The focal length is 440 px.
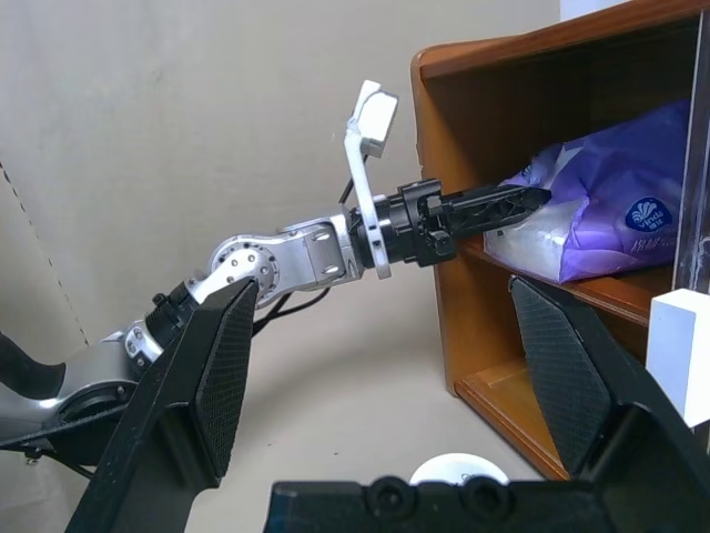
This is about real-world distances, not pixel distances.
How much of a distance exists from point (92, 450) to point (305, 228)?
209 millimetres

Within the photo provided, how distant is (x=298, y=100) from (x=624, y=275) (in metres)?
0.688

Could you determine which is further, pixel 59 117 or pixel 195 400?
pixel 59 117

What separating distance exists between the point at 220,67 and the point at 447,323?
63.6cm

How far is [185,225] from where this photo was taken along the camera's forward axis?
0.815m

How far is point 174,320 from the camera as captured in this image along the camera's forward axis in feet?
1.021

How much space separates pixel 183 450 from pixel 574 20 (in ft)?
0.777

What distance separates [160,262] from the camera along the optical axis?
82.0 cm

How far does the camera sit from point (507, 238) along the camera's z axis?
300mm

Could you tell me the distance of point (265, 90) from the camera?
788 mm

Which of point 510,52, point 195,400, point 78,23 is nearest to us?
point 195,400

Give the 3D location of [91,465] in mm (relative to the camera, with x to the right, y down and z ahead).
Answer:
(-177, 138, 296)

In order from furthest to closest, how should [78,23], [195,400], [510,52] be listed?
[78,23] → [510,52] → [195,400]

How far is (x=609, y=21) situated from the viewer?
18.6 centimetres

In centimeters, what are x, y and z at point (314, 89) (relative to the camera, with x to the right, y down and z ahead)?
(-6.5, -32.9, 80.9)

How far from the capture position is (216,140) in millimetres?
789

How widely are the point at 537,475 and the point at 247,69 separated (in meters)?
0.751

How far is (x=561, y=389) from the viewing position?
84 millimetres

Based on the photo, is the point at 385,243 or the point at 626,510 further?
the point at 385,243

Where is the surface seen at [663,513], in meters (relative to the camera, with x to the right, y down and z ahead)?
(0.047, 0.037, 0.064)

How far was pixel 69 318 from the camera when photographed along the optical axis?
0.794 m

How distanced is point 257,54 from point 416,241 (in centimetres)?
62.3
